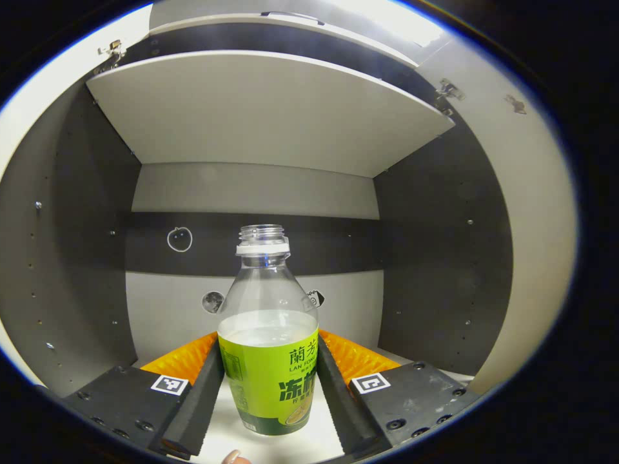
Prompt: Range to the point at (206, 144) (mm)?
Response: about 273 mm

Prompt: Can you tell how far the point at (333, 301) is from the camera (mm)?
Response: about 358 mm

Prompt: Which object has the greater depth, the point at (301, 101) or the point at (197, 269)?
Response: the point at (197, 269)

Prompt: what's the real distance the point at (206, 144) to the point at (407, 137)
Report lengths in mm.
Response: about 335 mm

Prompt: what is distance of the point at (414, 122) to the camera
Report lengths in mm.
Response: about 247 mm

Prompt: In this picture, how far from the camera is the point at (433, 303) (mm)?
Response: about 275 mm

Prompt: need distance the point at (414, 122) to the point at (301, 101)
Report lengths in mm.
Response: about 177 mm

